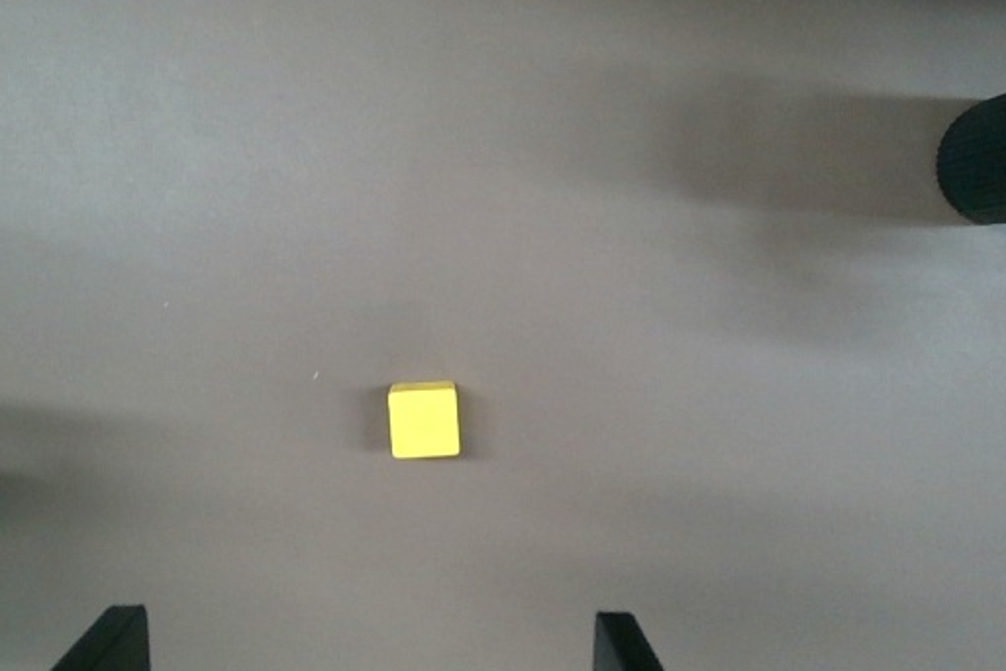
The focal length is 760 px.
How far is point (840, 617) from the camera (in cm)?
61.7
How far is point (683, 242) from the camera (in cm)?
59.0
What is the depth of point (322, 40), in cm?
57.8
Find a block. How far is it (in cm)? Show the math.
Position in the image: (424, 420)
Endpoints: (422, 384), (426, 458)
Size in the image = √((426 − 422)² + (458 − 384)²) = 74 px
Actual size ≈ 5.5 cm
Depth = focal length × actual size / size in the image = 760 × 5.5 / 74 = 56.5 cm
